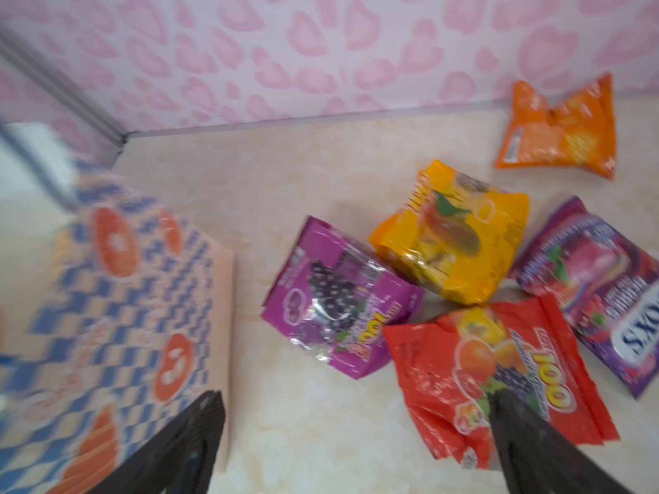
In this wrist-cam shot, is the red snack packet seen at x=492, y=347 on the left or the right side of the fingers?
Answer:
right
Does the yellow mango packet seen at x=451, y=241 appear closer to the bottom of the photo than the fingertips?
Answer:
No
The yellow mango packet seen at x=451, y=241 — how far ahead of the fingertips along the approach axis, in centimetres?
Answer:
22.0
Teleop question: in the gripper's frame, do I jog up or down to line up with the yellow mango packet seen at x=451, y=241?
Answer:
down
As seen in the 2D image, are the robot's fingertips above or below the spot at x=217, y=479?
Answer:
Above
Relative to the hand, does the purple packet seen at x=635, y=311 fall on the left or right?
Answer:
right
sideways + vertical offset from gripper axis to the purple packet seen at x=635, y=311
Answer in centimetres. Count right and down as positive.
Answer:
(29.0, 9.3)
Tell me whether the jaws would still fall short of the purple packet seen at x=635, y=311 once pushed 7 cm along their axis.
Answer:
Yes
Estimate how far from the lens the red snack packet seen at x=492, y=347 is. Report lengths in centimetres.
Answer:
26.9
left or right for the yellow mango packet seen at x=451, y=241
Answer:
right
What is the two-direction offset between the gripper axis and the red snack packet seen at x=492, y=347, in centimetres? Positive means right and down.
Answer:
(13.7, 11.4)
